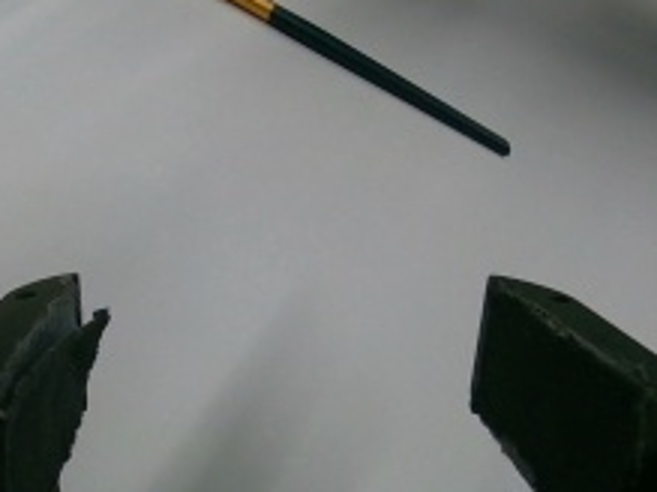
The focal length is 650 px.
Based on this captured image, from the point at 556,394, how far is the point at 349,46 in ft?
0.69

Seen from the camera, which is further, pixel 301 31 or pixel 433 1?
pixel 433 1

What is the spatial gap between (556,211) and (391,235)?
7.1 cm

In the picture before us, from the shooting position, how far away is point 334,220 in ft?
0.72

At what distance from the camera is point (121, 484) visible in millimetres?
146

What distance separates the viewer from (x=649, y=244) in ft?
0.86

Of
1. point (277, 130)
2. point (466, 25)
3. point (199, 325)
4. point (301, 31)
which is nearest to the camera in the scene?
point (199, 325)

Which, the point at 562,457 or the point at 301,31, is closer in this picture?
the point at 562,457

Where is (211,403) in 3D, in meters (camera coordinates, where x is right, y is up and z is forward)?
(-0.031, -0.041, 0.166)

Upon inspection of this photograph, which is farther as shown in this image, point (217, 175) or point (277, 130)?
point (277, 130)

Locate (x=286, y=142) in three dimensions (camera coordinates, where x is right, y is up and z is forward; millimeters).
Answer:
(-16, 37, 234)

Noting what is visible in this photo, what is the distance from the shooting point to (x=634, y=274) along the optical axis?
0.25 meters

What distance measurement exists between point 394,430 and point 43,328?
121mm

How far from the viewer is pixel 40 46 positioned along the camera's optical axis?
225 mm

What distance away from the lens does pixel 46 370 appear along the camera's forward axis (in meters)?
0.08

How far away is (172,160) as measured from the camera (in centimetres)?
21.3

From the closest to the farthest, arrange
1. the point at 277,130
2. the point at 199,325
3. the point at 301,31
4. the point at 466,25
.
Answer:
the point at 199,325 → the point at 277,130 → the point at 301,31 → the point at 466,25

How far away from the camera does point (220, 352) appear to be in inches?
6.95

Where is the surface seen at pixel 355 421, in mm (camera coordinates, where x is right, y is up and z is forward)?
(7, -48, 178)

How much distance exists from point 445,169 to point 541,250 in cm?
4.4

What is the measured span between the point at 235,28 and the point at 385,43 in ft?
0.22

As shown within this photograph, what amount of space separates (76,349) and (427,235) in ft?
0.51

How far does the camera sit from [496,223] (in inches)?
9.57
